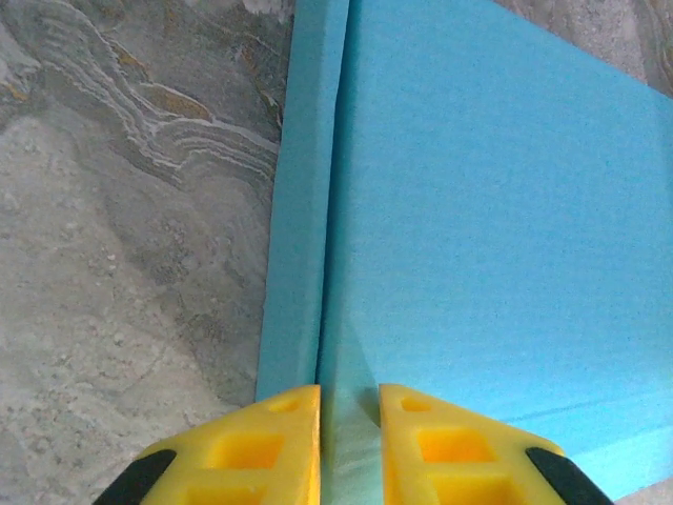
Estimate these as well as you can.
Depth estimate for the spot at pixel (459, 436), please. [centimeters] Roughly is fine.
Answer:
7
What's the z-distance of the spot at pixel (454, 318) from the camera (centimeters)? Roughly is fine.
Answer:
12
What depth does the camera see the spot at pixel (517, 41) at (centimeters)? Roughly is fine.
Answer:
15
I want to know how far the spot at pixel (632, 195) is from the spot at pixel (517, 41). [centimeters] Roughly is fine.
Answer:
10
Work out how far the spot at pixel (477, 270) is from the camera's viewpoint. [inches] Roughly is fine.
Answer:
5
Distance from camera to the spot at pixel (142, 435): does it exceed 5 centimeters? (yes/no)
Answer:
Yes
